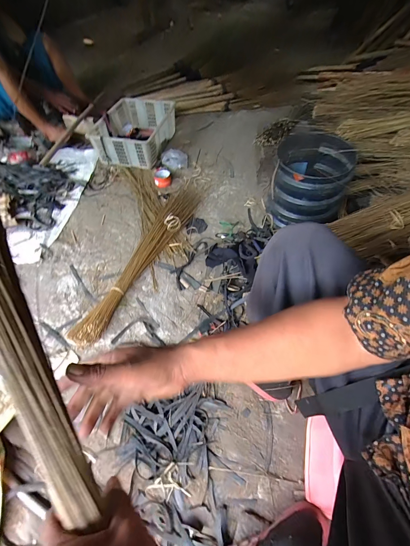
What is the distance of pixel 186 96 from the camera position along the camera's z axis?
5.575 ft

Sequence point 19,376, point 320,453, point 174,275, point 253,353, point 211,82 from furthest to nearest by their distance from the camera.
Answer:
point 211,82, point 174,275, point 320,453, point 253,353, point 19,376

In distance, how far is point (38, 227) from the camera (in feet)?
3.576

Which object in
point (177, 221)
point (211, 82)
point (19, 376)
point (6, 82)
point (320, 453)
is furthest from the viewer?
point (211, 82)

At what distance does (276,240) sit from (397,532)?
1.392 ft

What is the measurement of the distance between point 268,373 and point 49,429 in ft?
0.794

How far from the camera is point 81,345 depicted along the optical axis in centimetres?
79.2

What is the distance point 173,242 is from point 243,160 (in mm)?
564

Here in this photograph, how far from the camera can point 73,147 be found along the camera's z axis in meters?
1.404

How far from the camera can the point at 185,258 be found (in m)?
0.993

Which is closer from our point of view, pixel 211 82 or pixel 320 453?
pixel 320 453

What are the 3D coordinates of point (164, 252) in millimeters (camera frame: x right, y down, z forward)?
(-156, -80, 1017)

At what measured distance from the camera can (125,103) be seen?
1.392 m

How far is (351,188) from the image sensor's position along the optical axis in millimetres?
987

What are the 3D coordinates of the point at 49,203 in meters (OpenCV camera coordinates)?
(-0.685, -0.307, 1.167)

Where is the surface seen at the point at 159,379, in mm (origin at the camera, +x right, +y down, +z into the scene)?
(-54, 127, 315)

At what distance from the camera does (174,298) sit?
904mm

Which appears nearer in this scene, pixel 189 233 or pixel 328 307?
pixel 328 307

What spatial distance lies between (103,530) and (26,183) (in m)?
1.347

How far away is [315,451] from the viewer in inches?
22.82

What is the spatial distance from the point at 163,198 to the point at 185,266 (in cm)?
38.8

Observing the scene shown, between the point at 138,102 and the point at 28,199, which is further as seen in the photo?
the point at 138,102

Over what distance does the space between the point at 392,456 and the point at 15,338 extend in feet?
1.507
